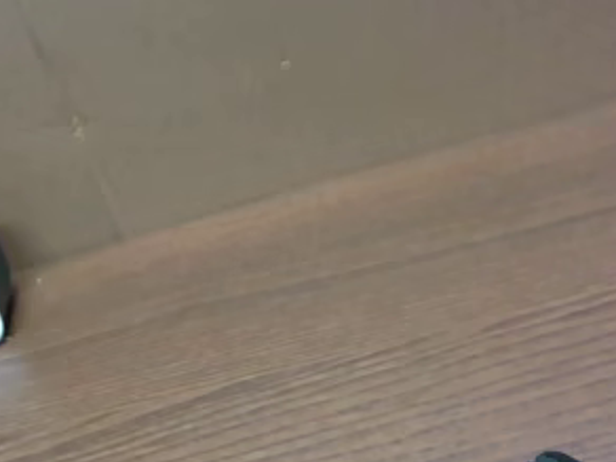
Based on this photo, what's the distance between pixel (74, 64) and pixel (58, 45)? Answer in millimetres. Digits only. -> 21
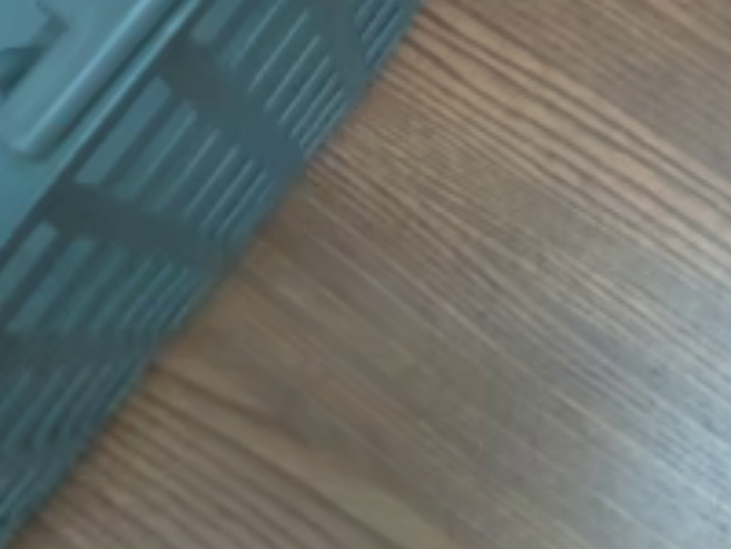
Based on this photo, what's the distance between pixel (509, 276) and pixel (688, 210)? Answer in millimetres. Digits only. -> 69
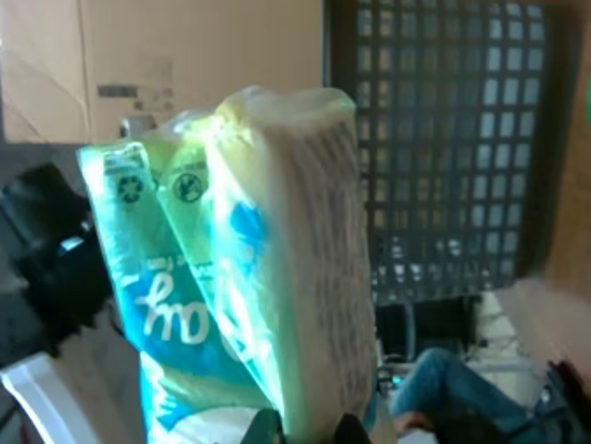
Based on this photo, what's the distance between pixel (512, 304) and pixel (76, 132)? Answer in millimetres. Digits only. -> 738
